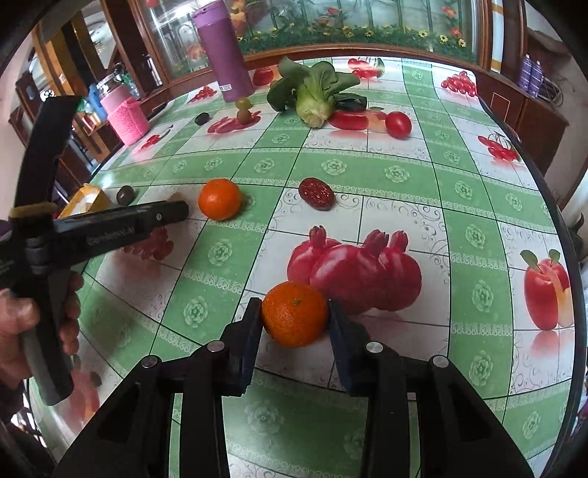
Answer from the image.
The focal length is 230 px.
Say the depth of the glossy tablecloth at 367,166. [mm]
189mm
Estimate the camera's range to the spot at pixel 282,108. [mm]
265mm
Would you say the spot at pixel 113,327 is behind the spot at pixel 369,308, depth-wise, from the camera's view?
Yes
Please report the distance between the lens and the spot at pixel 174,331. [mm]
137mm
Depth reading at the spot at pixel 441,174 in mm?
171mm
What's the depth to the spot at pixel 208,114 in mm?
319mm
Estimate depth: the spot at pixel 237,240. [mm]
169mm
